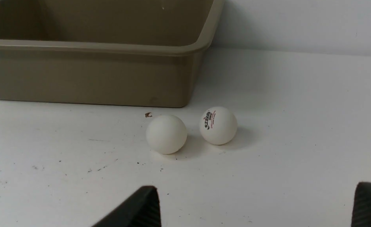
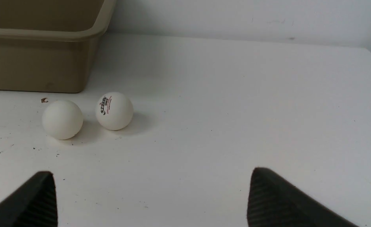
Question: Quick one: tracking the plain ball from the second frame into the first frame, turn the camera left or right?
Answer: right

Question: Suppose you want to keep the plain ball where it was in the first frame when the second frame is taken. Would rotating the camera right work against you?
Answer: yes

